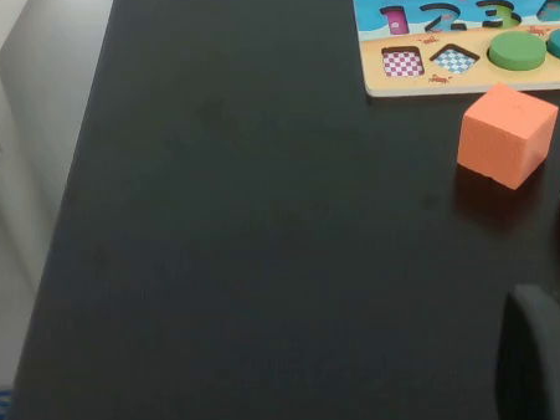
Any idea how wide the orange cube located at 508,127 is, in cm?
4.6 cm

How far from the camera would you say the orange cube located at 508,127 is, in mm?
383 mm

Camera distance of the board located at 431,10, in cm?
53.0 cm

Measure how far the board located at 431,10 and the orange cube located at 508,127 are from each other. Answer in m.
0.170 m

